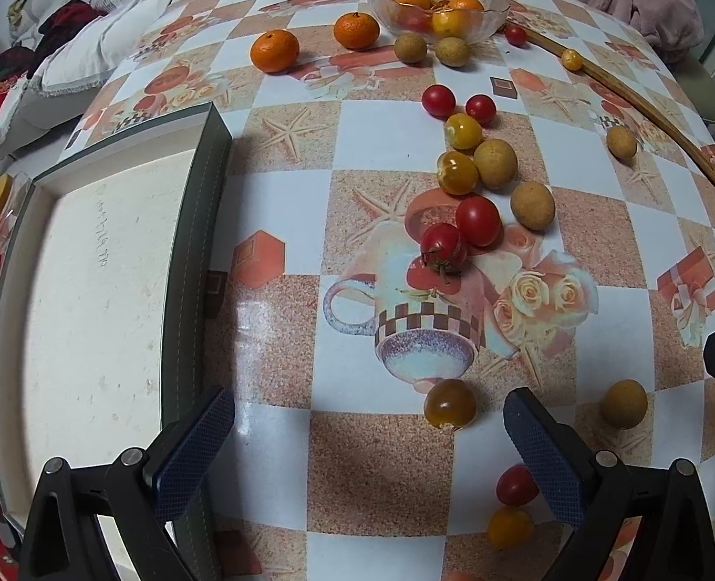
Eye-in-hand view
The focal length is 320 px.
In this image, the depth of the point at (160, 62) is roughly 24.5 cm.
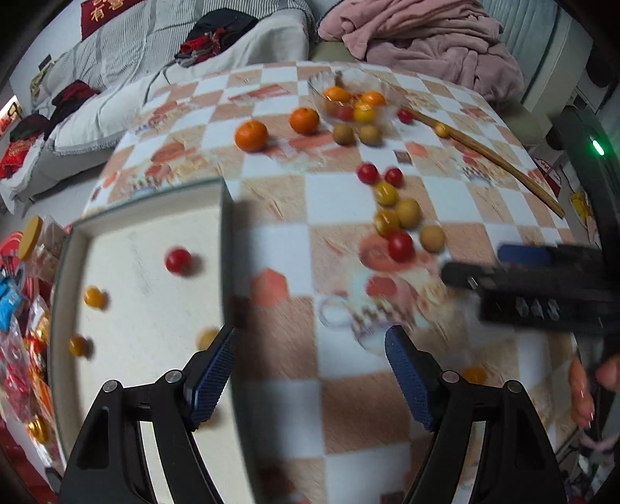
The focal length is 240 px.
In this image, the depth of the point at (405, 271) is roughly 19.4 cm.
